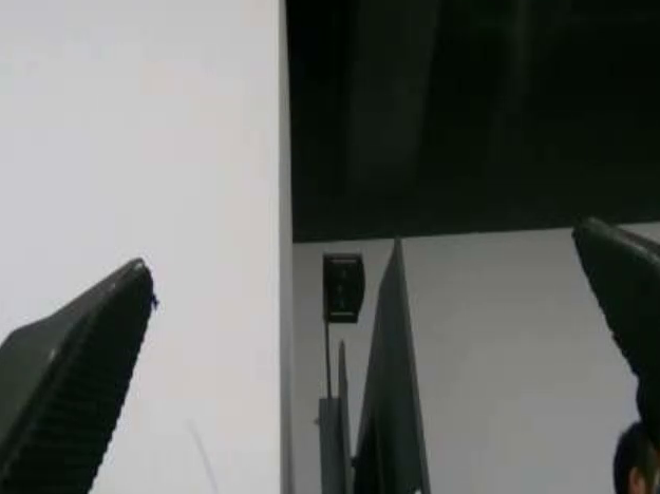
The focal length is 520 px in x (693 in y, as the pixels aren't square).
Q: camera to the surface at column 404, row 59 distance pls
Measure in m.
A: 2.37
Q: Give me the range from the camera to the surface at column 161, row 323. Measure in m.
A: 0.86
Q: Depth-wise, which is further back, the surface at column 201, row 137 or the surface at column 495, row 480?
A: surface at column 495, row 480
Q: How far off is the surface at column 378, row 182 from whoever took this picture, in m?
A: 2.80
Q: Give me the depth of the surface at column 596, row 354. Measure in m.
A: 2.83
